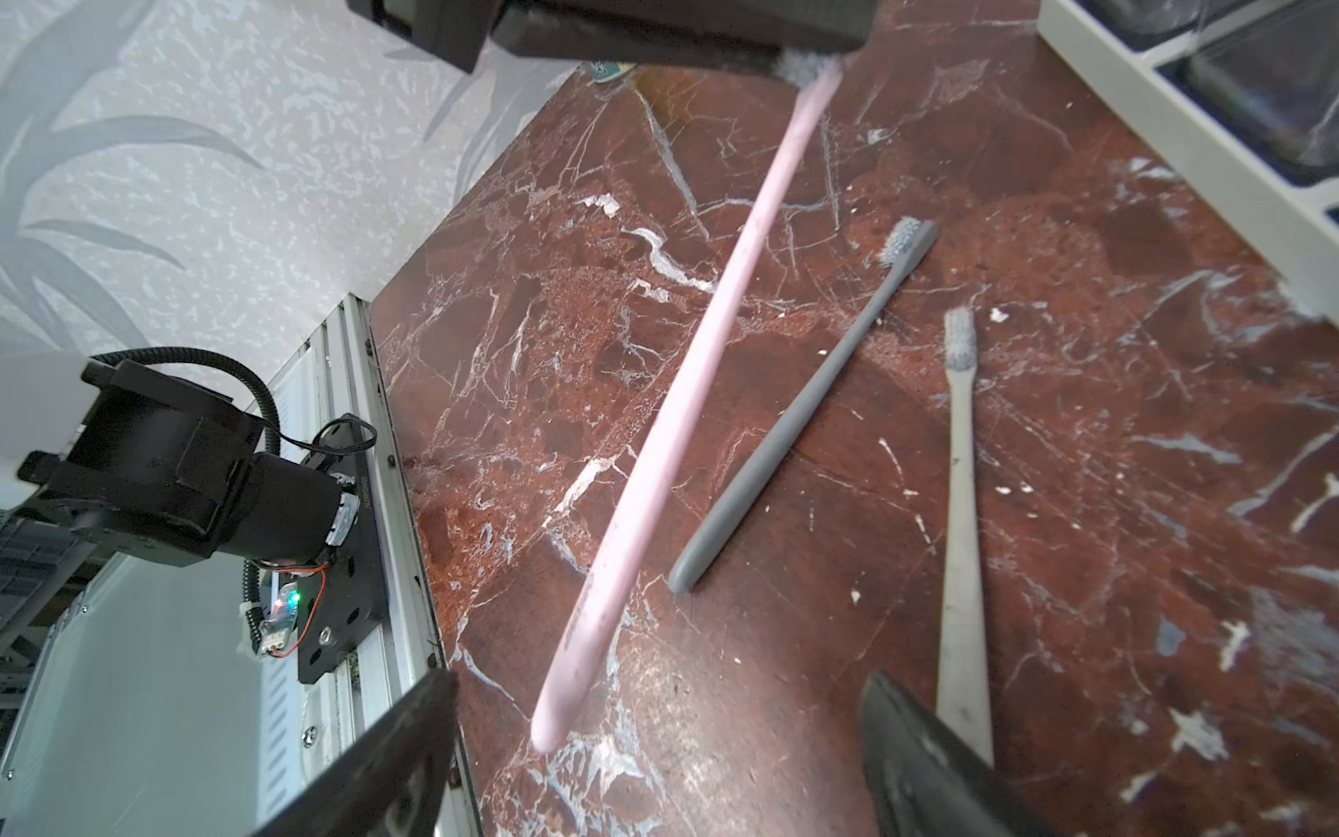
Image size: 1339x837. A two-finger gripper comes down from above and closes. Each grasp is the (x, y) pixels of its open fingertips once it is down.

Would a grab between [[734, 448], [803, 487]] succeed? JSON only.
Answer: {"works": true}

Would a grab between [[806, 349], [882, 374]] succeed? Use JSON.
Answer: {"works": true}

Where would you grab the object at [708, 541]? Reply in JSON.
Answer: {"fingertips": [[782, 393], [841, 424]]}

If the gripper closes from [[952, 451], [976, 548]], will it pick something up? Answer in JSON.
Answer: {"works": false, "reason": "too_narrow"}

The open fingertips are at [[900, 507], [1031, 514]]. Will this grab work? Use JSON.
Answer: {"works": true}

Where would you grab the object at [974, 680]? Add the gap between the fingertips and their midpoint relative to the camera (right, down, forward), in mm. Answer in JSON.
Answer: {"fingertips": [[910, 504], [1018, 511]], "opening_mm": 31, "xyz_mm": [105, 27, 160]}

